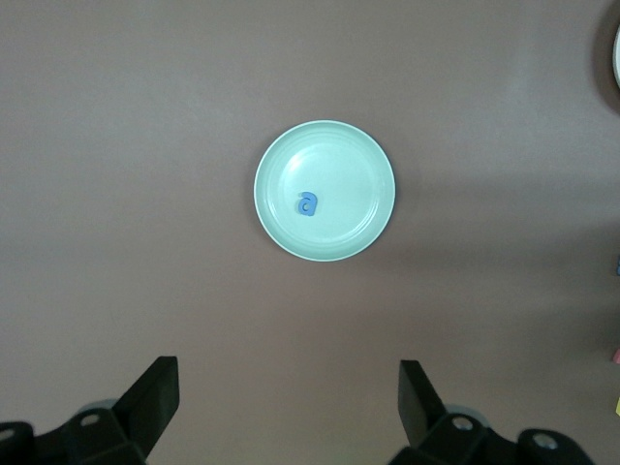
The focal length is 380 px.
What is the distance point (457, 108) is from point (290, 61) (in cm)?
24.6

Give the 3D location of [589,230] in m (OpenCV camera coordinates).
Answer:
(0.425, -0.010, 0.572)

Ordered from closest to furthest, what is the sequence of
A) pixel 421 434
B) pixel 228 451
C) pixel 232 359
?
pixel 421 434 → pixel 232 359 → pixel 228 451

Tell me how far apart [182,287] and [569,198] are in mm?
608

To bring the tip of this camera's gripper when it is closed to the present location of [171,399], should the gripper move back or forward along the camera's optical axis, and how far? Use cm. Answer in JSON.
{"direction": "back", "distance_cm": 2.0}

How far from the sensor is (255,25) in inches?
20.02

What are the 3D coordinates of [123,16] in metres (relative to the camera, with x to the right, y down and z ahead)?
(-0.258, -0.299, 0.505)

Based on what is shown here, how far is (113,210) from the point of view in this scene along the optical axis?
56.2 centimetres

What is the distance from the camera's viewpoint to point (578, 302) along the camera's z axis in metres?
0.599

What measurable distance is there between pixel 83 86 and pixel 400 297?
1.835ft

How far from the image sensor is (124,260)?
1.902 feet

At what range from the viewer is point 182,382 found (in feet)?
2.060

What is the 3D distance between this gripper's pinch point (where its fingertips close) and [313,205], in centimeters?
40.1

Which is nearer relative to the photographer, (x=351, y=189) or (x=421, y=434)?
(x=421, y=434)

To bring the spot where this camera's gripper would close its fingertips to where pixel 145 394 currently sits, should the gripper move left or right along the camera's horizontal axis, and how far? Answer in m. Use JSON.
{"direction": "left", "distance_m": 0.044}

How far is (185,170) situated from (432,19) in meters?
0.405

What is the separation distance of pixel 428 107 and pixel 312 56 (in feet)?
0.584

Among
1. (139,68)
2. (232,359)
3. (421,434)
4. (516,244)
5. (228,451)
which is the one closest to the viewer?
(421,434)

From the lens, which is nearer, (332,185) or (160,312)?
(332,185)

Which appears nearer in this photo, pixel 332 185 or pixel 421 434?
pixel 421 434

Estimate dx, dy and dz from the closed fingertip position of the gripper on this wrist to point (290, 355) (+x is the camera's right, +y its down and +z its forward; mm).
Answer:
(-27, 133, 453)

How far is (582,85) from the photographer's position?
527mm

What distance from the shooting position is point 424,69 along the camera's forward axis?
52.1cm

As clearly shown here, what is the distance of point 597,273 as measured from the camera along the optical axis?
23.15 inches

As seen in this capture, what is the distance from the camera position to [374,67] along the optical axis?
0.520 metres

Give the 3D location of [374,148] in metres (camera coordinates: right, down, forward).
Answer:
(0.085, -0.122, 0.523)

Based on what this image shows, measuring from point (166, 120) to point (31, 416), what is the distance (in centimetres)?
55.7
